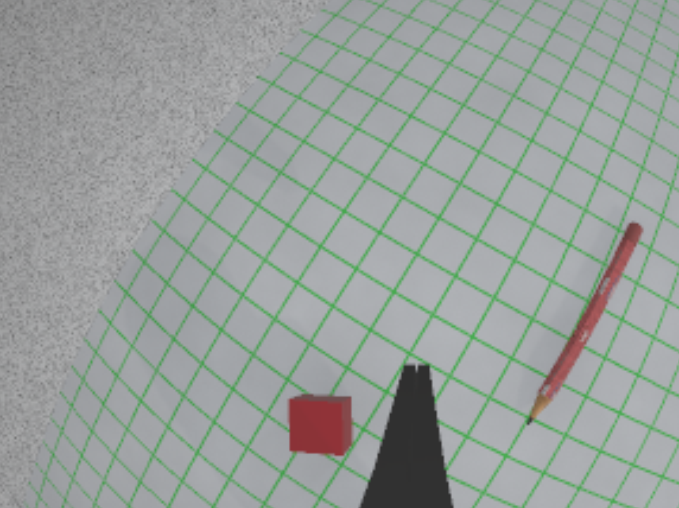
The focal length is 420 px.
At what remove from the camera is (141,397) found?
246mm

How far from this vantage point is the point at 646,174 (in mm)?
213

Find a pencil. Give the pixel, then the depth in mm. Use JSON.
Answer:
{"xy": [587, 321], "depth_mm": 196}

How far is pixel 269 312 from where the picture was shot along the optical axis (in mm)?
241

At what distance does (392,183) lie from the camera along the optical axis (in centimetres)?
24.4

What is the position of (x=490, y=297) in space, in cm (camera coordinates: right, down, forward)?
(8.1, 2.5, 21.9)

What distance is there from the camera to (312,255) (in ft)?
0.800

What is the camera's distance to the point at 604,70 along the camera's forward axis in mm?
235

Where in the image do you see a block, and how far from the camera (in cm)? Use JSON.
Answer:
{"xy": [321, 423], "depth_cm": 19.6}

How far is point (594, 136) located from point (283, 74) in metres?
0.216

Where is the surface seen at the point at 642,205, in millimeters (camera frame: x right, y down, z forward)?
(184, -27, 210)

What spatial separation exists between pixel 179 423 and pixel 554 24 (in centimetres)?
37.3

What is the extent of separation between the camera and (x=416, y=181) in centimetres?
24.2

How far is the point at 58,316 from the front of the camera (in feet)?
4.040
